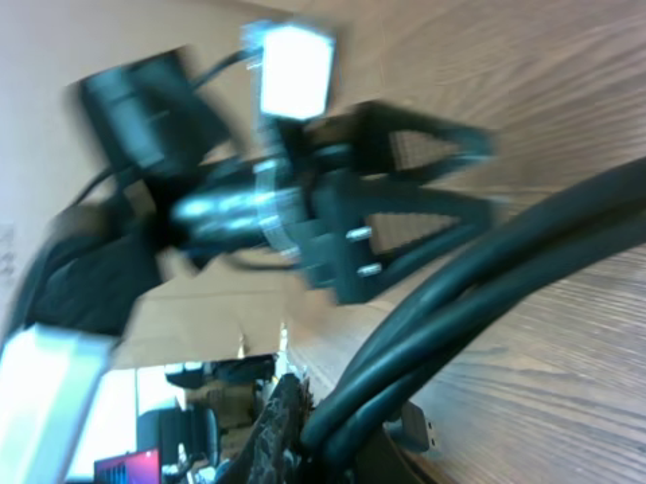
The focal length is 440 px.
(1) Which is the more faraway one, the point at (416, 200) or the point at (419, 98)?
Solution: the point at (419, 98)
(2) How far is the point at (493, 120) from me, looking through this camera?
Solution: about 45.5 centimeters
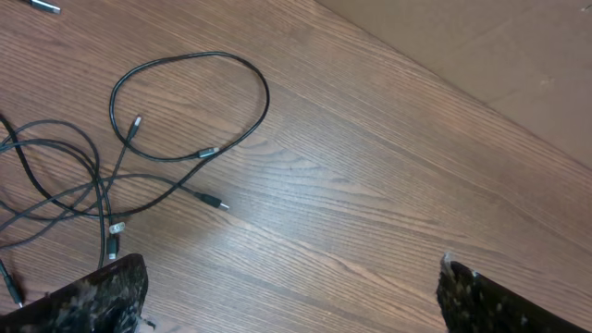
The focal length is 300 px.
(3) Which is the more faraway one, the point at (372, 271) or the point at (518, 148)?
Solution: the point at (518, 148)
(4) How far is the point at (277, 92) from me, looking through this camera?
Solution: about 47.3 centimeters
